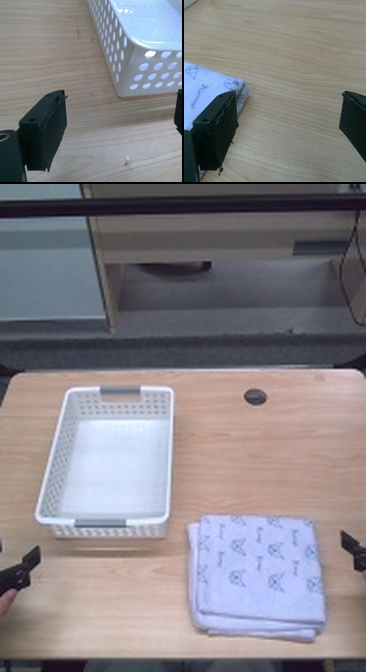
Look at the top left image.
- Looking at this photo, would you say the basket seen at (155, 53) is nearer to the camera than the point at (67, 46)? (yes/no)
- yes
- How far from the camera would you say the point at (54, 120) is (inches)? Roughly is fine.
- Maybe 3 in.
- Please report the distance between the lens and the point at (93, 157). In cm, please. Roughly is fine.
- The point at (93, 157) sits about 15 cm away.
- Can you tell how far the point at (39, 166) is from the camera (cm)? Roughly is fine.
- It's about 7 cm away.
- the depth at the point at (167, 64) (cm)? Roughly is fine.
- Looks like 15 cm.
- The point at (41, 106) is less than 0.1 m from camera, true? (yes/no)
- yes
